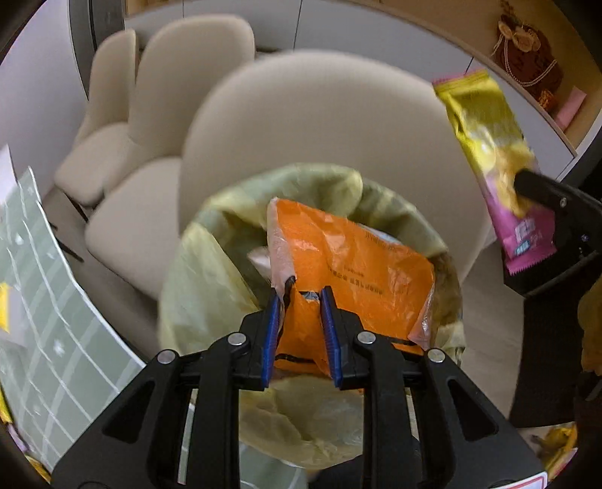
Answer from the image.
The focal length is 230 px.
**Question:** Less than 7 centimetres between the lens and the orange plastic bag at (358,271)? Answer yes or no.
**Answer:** no

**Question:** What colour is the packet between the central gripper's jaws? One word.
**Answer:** Orange

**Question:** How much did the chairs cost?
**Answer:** The photo can't show what the chairs cost.

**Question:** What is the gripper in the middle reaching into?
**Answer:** It is reaching into a bin lined with a thin plastic bag.

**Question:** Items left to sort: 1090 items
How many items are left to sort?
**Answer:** 1090 items

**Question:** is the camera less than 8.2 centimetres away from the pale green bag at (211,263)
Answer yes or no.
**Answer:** no

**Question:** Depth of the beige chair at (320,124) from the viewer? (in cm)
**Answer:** 17.5 centimetres

